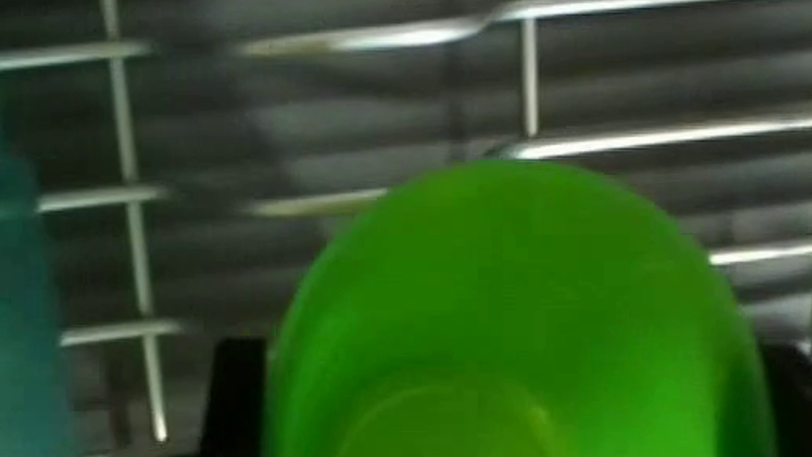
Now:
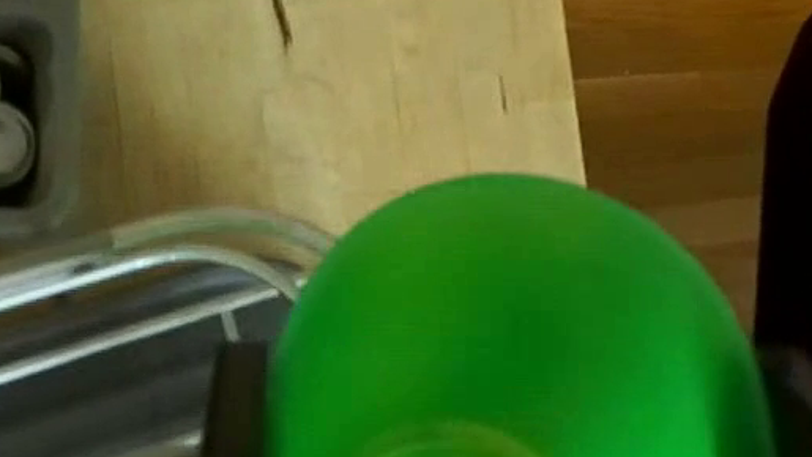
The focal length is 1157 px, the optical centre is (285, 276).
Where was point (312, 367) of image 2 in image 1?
moved
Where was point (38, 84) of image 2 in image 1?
out of view
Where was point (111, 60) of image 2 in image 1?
out of view
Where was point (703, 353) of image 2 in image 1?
moved
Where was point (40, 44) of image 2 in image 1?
out of view
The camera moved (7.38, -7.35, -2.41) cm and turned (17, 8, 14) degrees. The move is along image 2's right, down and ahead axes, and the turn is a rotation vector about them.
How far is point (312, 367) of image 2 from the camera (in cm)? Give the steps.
Match in image 1: it moved, so can't triangulate
Estimated depth ≈ 15.7 cm
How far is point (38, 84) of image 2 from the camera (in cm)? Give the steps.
Match in image 1: out of view, so can't triangulate
Estimated depth ≈ 32.1 cm
